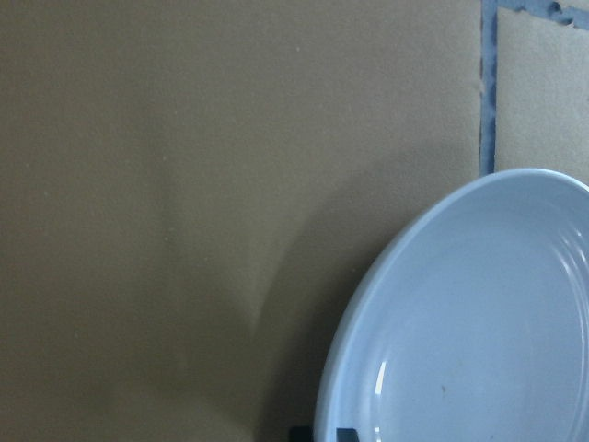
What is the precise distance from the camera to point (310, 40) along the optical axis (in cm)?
15.8

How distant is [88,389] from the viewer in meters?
0.131

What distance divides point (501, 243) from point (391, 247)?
7.2cm

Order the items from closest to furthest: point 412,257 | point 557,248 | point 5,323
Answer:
point 5,323 < point 412,257 < point 557,248

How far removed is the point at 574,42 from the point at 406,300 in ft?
0.549

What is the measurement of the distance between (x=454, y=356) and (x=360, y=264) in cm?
6.4

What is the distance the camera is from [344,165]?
0.546 ft

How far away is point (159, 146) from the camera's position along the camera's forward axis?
0.137m

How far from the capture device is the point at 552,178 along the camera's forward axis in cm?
18.0

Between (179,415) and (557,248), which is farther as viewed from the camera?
(557,248)

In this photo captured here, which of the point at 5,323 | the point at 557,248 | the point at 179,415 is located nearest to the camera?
the point at 5,323

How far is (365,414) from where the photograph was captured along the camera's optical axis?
16.7 centimetres

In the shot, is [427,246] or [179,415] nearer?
[179,415]

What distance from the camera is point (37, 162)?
4.84 inches

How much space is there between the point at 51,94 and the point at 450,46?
15.7 centimetres

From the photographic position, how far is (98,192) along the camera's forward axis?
13.0cm

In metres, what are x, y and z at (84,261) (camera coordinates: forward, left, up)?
(0.129, 0.064, -0.011)

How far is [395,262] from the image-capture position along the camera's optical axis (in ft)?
0.525

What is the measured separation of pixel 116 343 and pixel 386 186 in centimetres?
11.4

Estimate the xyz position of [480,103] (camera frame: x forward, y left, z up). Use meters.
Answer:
(0.195, -0.085, 0.055)

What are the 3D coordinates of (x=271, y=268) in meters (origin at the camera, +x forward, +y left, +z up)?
(0.155, 0.008, -0.016)

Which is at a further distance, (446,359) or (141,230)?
(446,359)

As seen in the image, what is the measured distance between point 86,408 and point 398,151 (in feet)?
0.475
